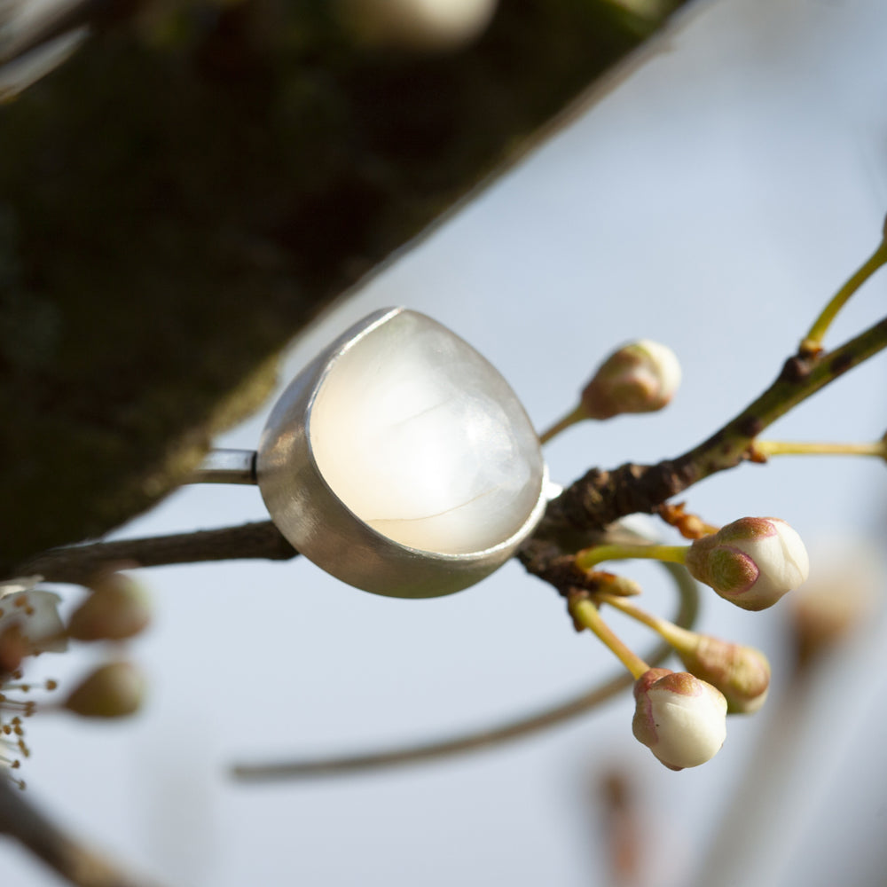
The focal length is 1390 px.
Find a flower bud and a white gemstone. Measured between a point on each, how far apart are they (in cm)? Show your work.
Flower bud: pixel (750, 561), depth ≈ 6.6 cm
White gemstone: pixel (426, 439), depth ≈ 7.2 cm
Difference in the image plane ≈ 1.6 cm
Depth difference = 7.2 - 6.6 = 0.6 cm
Total distance = √(difference in the image plane² + depth difference²) = √(1.6² + 0.6²) = 1.7 cm
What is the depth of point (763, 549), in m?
0.066
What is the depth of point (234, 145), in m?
0.061
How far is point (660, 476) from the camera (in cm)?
7.4
